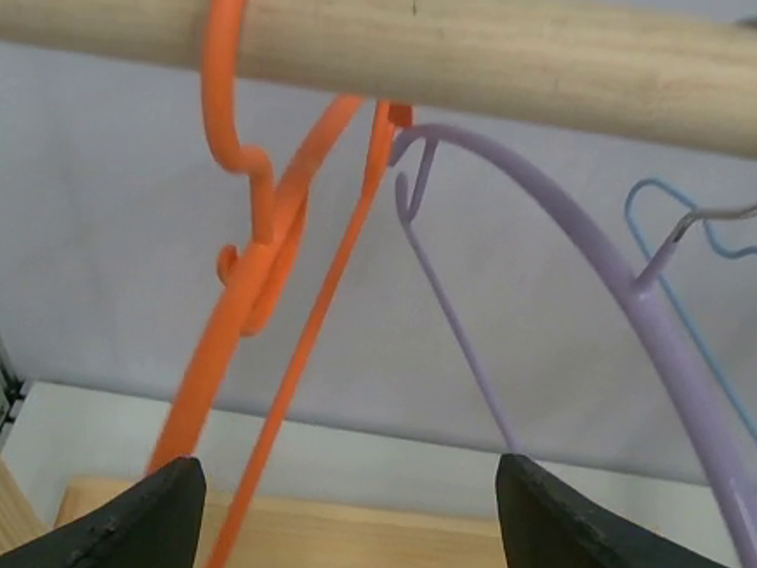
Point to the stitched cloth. Can't see any stitched cloth.
Any wooden rod in view? Return a boolean. True
